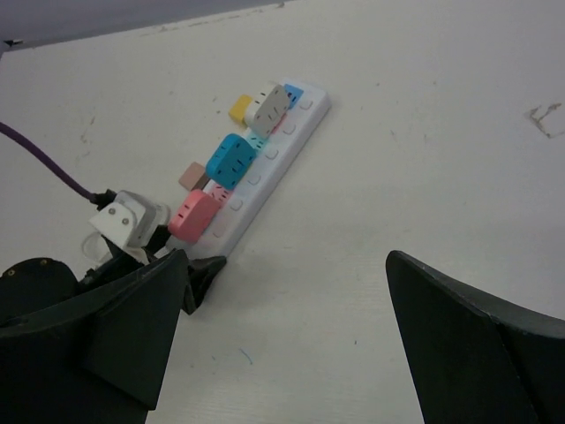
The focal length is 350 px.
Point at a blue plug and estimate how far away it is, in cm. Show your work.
Pixel: (231, 157)
Edges: (216, 182), (245, 140)
Size in pixels = √((245 - 216)² + (182 - 140)²) = 51 px
True size ≈ 6.4 cm
Distance from the camera = focal length · true size / size in pixels = 350 · 6.4 / 51 = 43.9 cm
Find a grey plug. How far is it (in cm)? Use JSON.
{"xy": [267, 109], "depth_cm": 44.4}
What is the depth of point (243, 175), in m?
0.468
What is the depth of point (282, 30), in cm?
56.4
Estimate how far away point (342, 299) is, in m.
0.416
